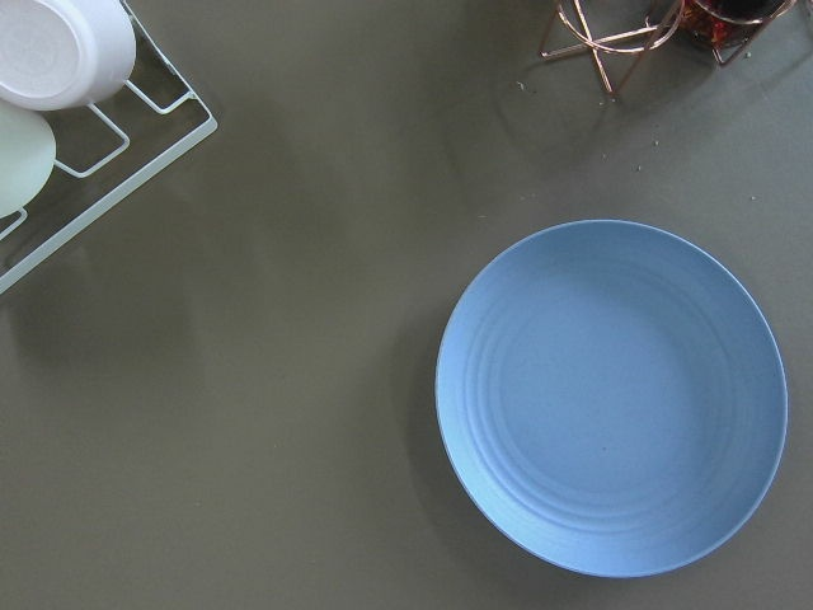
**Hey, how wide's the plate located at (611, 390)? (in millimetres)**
About 224 mm

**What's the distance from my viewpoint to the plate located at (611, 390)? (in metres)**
About 0.40 m

